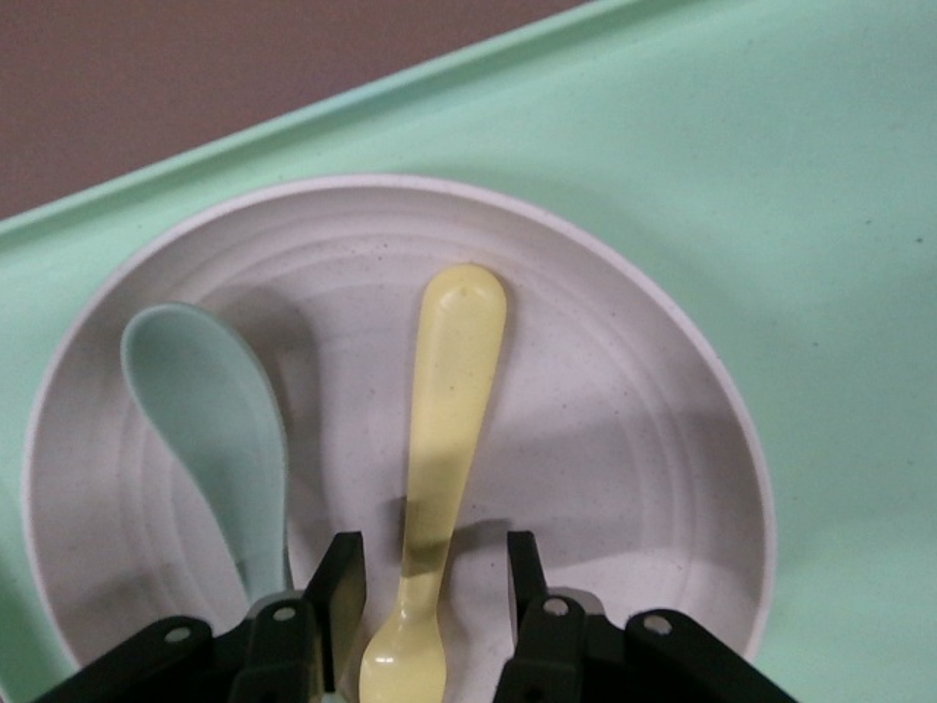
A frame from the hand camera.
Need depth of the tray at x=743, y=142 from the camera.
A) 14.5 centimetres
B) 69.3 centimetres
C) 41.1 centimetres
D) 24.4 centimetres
A
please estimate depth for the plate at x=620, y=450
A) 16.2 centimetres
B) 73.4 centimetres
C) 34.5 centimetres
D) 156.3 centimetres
A
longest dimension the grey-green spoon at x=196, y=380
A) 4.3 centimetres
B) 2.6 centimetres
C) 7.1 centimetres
C
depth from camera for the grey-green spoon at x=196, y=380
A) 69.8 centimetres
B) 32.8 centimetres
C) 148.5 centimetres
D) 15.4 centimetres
D
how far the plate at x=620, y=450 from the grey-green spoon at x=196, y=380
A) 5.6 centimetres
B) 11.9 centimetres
B
